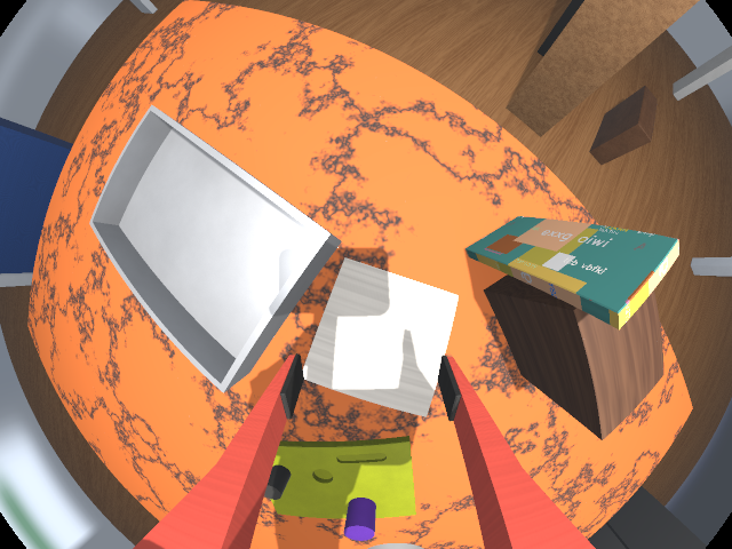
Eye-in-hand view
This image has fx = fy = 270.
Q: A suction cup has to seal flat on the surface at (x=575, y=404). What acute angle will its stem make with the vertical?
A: 90°.
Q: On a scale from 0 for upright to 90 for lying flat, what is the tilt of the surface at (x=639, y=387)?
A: 90°.
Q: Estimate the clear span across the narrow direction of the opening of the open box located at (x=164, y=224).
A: 13.0 cm.
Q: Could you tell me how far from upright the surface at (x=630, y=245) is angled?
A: 14°.
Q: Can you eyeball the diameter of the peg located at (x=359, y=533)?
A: 2.8 cm.
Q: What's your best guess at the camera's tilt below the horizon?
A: 86°.
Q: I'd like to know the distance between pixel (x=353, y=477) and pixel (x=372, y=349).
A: 13.7 cm.
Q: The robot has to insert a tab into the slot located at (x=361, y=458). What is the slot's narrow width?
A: 1.1 cm.
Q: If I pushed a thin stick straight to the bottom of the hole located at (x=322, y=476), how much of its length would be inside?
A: 0.6 cm.
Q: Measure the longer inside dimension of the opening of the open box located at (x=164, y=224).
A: 22.7 cm.
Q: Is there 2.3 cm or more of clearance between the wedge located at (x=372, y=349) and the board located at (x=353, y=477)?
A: Yes.
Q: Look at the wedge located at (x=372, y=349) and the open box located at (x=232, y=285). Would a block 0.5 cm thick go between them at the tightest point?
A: Yes.
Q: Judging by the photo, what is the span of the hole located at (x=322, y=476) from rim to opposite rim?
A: 2.0 cm.
